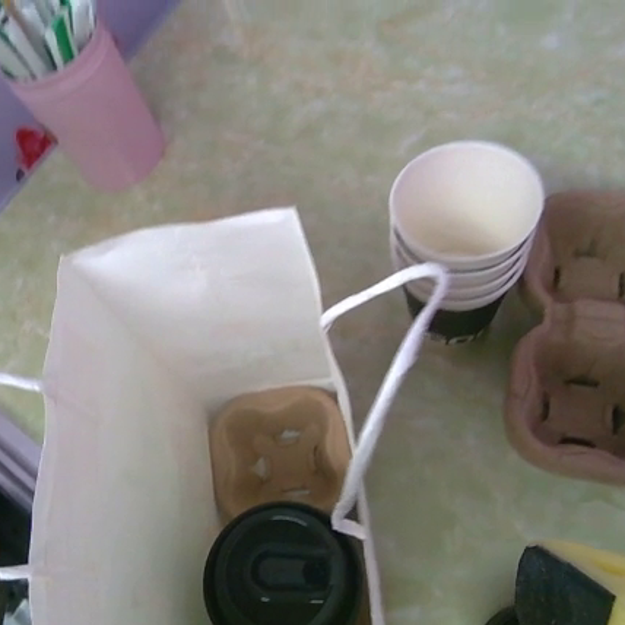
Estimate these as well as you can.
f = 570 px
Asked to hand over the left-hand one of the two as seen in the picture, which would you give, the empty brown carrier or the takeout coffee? The takeout coffee.
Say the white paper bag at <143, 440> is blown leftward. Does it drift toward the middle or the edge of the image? The edge.
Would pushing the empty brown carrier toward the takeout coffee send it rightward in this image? No.
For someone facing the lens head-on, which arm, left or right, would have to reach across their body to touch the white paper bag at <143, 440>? Left.
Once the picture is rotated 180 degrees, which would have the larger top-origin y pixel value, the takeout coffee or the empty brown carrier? The empty brown carrier.
